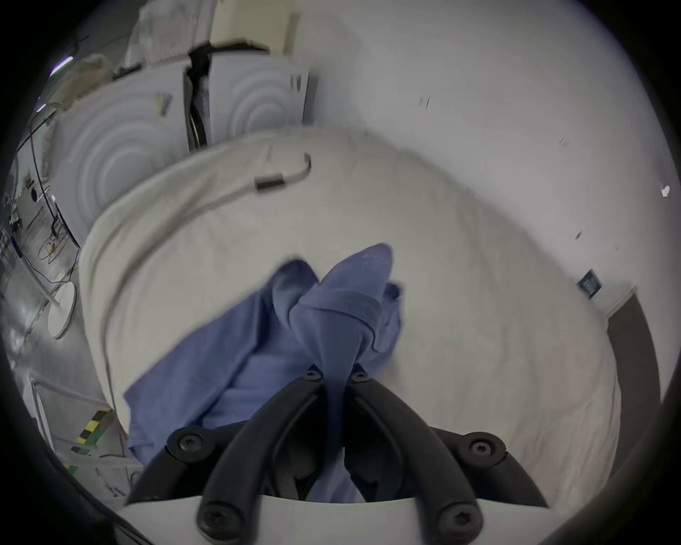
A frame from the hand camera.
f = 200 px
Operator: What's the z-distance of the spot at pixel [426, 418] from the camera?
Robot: Roughly 176 mm.
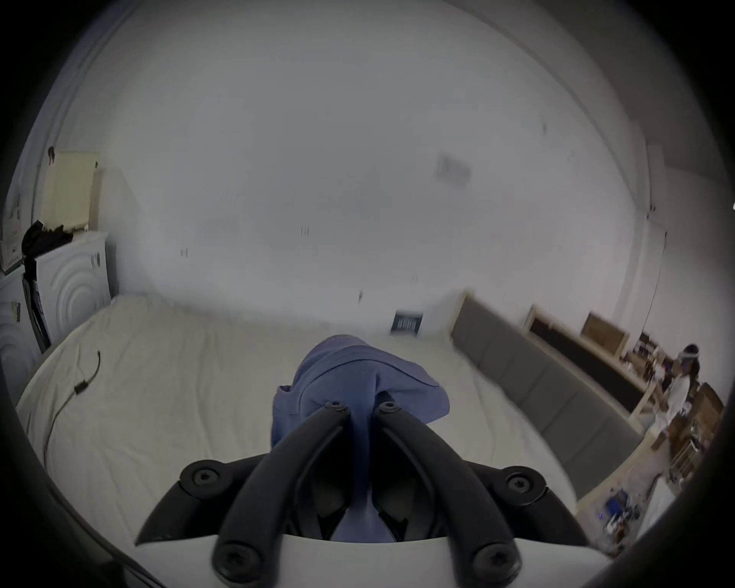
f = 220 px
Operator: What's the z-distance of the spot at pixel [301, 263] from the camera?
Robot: Roughly 1016 mm.
